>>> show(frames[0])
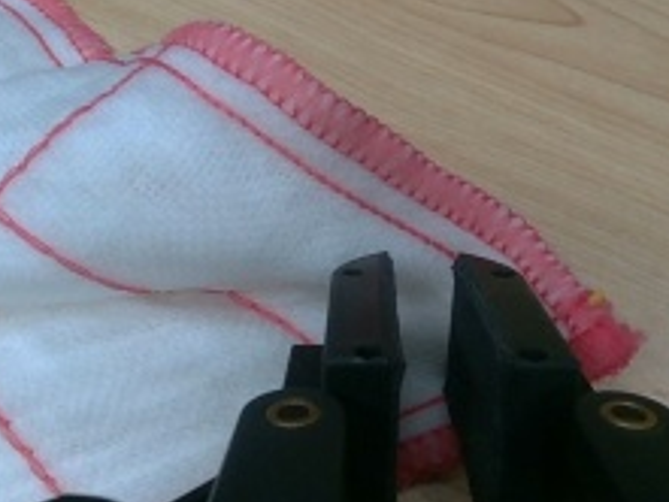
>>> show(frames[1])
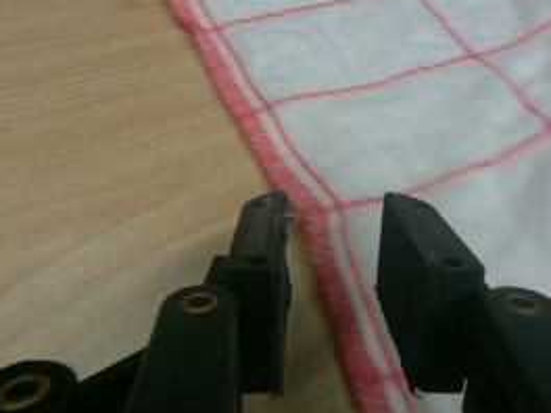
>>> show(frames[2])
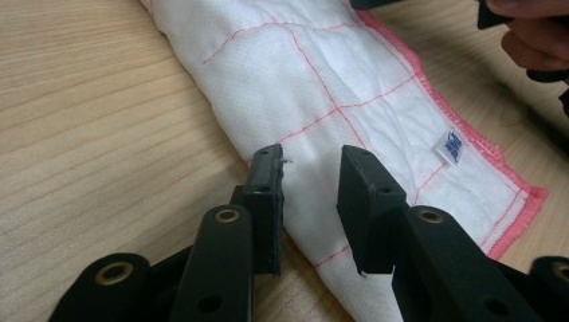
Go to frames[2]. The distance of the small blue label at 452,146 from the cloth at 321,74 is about 94 millimeters.
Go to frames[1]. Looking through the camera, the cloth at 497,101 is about 163 millimeters away.
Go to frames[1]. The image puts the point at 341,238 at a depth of 131 millimeters.
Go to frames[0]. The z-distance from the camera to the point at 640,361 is 106 millimeters.
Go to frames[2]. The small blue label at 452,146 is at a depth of 160 millimeters.
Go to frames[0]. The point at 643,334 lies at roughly 112 millimeters from the camera.
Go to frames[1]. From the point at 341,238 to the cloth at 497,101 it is 85 millimeters.
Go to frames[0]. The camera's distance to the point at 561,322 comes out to 94 millimeters.
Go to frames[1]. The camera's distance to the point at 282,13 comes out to 184 millimeters.
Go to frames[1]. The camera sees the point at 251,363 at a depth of 78 millimeters.
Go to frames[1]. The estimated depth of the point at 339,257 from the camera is 128 millimeters.
